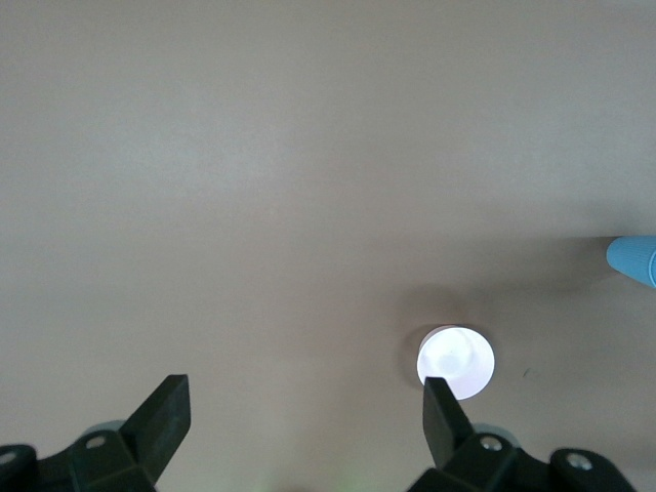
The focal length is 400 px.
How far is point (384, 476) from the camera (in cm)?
68.9
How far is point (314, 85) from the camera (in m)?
0.597
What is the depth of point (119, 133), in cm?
61.3
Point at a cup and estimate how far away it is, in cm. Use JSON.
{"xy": [633, 257], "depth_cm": 56.0}
